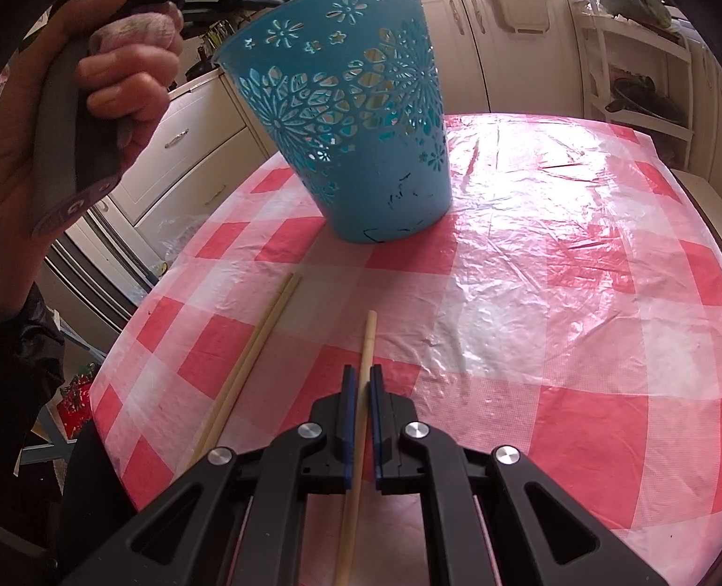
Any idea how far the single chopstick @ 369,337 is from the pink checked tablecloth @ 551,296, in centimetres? Approximately 9.6 cm.
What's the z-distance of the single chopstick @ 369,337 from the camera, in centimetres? Approximately 14.5 cm.
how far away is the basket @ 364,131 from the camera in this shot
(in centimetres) Approximately 13.0 cm.
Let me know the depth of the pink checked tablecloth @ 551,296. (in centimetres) Approximately 12.2 cm.
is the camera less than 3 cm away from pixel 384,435 No.
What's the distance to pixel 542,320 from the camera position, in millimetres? Approximately 116 mm.
